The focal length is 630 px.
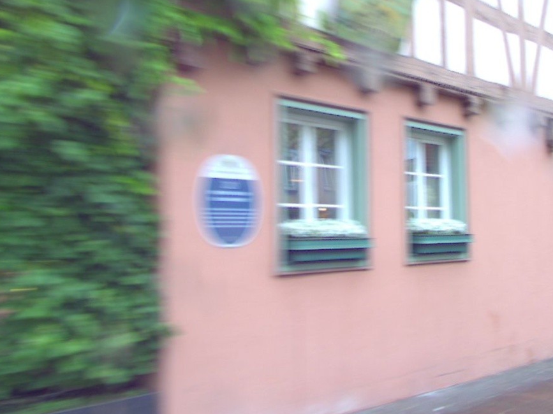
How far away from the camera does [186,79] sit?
4273 mm

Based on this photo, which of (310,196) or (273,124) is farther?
(310,196)

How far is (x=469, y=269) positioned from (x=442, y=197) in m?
0.77

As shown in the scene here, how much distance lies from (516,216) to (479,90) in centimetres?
163

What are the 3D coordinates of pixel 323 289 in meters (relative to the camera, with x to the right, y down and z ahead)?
(0.38, 0.65, 5.13)

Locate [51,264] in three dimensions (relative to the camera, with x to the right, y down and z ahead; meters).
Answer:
(-1.36, 0.33, 3.78)

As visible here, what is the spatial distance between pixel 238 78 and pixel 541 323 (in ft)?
17.0

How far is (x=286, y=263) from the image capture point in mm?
4825

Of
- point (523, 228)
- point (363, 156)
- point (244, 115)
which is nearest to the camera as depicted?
point (244, 115)

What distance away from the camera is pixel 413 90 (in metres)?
6.03

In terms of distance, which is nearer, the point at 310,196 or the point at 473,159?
the point at 310,196

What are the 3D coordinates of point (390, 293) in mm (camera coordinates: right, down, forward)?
(1019, 753, 5706)

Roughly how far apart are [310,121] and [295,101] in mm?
442

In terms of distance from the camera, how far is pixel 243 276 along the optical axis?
456 centimetres

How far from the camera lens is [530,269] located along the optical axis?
7560 millimetres

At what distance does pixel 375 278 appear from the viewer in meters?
5.55

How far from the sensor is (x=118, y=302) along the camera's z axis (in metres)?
3.90

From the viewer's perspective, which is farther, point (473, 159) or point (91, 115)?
point (473, 159)

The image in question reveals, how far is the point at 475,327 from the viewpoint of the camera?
665 centimetres

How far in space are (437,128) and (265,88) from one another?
7.58ft

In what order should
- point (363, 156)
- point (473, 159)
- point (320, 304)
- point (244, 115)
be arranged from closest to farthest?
point (244, 115), point (320, 304), point (363, 156), point (473, 159)

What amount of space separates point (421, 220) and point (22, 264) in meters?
3.74

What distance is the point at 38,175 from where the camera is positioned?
377 centimetres
